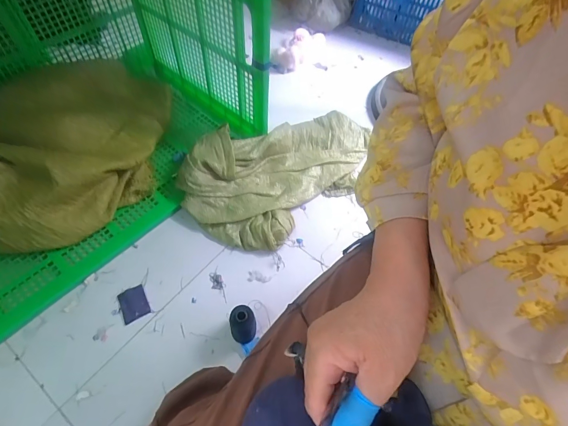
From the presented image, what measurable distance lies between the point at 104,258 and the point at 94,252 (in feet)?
0.098

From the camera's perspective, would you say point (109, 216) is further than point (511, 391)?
Yes

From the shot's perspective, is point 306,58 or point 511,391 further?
point 306,58

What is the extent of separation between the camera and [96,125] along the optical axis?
0.911m

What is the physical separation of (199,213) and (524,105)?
81.6 centimetres

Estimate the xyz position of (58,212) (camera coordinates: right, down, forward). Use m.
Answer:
(-0.535, -0.001, 0.797)

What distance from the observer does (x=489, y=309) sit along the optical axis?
0.190 m

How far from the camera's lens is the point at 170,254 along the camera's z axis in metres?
0.877

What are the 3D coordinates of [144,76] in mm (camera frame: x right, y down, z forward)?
(-516, -502, 1240)

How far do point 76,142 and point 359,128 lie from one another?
2.732 feet

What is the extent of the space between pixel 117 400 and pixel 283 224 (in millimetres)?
540

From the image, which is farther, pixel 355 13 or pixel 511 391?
pixel 355 13

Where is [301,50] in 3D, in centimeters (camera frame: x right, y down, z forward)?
(6.8, -64.6, 133.6)

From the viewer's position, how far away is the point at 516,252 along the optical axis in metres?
0.183

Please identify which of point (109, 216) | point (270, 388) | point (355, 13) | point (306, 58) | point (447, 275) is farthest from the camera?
point (355, 13)

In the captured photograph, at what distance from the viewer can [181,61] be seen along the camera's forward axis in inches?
43.52

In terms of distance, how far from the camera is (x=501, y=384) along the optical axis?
197 mm

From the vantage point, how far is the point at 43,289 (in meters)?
0.797

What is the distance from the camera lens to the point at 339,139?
109.9 centimetres

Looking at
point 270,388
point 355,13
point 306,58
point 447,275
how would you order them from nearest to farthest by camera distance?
point 447,275
point 270,388
point 306,58
point 355,13

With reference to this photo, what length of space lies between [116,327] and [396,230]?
28.95 inches

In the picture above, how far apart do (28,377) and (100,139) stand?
572mm

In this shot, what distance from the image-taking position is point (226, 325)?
2.563 ft
